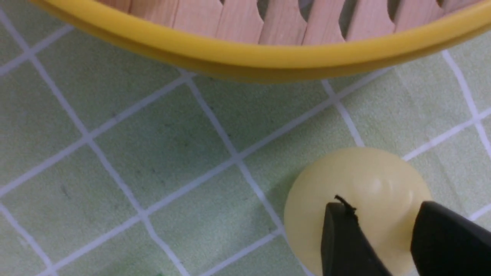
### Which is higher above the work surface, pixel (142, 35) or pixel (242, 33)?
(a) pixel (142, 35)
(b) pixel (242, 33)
a

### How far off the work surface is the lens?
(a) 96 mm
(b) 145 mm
b

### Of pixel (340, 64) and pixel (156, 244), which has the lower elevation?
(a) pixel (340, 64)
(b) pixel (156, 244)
b

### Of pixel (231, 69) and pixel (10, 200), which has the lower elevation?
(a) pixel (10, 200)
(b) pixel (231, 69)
a

